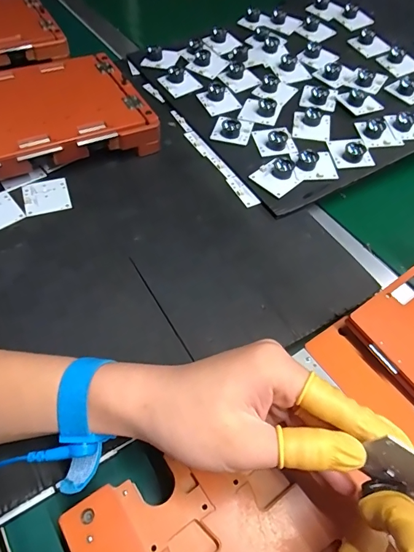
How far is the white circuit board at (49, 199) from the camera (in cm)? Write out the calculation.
Opposite edges: (23, 201), (69, 192)
Physical size ≈ 4.8 cm
Apparent size = √((69 − 23)² + (201 − 192)²) = 47 px
Focal length ≈ 390 px
Distance from the camera = focal length × physical size ÷ apparent size = 390 × 4.8 ÷ 47 = 39.8 cm
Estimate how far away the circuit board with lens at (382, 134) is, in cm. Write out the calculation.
Opposite edges: (354, 123), (403, 145)
Physical size ≈ 6.5 cm
Apparent size = √((403 − 354)² + (145 − 123)²) = 54 px
Distance from the camera = focal length × physical size ÷ apparent size = 390 × 6.5 ÷ 54 = 46.9 cm
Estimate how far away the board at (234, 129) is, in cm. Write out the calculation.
Opposite edges: (213, 128), (250, 135)
Physical size ≈ 4.5 cm
Apparent size = √((250 − 213)² + (135 − 128)²) = 38 px
Distance from the camera = focal length × physical size ÷ apparent size = 390 × 4.5 ÷ 38 = 46.2 cm
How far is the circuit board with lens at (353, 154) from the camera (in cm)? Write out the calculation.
Opposite edges: (326, 143), (375, 165)
Physical size ≈ 6.1 cm
Apparent size = √((375 − 326)² + (165 − 143)²) = 54 px
Distance from the camera = focal length × physical size ÷ apparent size = 390 × 6.1 ÷ 54 = 44.1 cm
